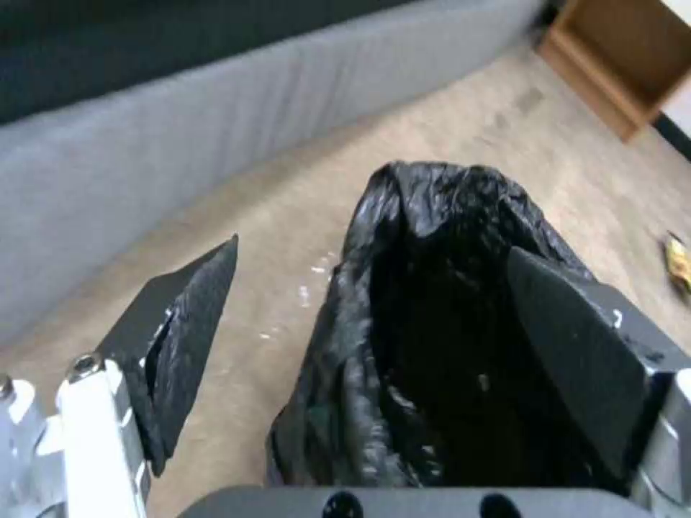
| pixel (x=498, y=218) camera distance (centimeters) | 30.6 |
| pixel (x=591, y=57) to pixel (x=576, y=152) dist (centimeters) | 41.1 |
| depth of pixel (x=591, y=57) (centimeters) | 121.0 |
| pixel (x=366, y=110) camera distance (centimeters) | 72.5 |
| range to pixel (x=576, y=152) (centimeters) | 100.2 |
| pixel (x=574, y=93) depth value (centimeters) | 118.4 |
| pixel (x=464, y=419) range from camera (centimeters) | 37.4 |
